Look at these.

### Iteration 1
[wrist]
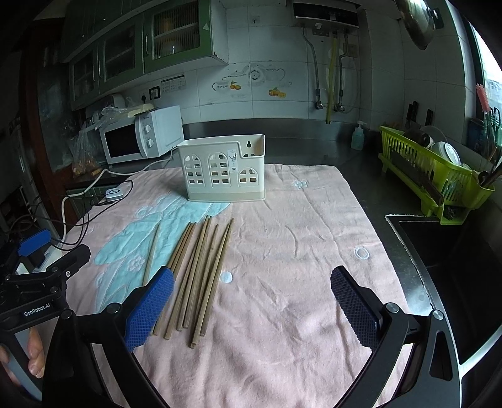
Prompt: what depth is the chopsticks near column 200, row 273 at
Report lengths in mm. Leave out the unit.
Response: 283

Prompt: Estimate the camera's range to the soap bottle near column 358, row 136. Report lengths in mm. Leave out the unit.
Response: 854

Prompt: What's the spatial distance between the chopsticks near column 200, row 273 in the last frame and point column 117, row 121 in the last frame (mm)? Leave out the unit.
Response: 1015


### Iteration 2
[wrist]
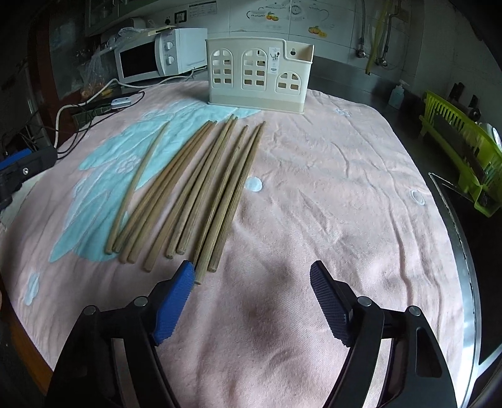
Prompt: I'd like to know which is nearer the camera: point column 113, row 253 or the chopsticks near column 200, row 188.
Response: point column 113, row 253

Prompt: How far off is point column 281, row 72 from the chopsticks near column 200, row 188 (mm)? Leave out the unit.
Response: 255

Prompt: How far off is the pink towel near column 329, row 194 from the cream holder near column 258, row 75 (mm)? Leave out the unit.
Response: 252

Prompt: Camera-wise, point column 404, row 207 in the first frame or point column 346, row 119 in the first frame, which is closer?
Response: point column 404, row 207 in the first frame

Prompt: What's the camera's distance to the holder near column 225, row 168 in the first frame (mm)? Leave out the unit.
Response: 407

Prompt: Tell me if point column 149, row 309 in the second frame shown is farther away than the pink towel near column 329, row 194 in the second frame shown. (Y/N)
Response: N

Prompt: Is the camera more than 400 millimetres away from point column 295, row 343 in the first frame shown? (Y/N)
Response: N

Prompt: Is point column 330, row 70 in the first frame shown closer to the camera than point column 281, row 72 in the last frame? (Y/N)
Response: N

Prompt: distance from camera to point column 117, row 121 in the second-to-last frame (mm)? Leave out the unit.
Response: 784

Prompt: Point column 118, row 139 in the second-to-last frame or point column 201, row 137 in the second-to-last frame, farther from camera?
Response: point column 201, row 137 in the second-to-last frame

